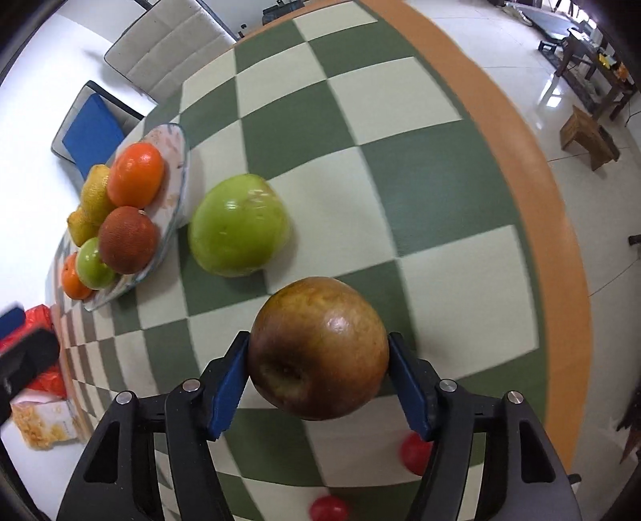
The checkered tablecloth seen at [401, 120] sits 13 centimeters from the camera.
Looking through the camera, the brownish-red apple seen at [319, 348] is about 8 centimeters away.
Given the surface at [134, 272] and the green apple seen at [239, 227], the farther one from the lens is the surface at [134, 272].
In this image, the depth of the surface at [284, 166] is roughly 15 centimeters.
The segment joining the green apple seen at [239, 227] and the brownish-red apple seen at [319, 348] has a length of 7 centimeters.
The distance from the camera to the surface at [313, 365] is 8 centimeters.
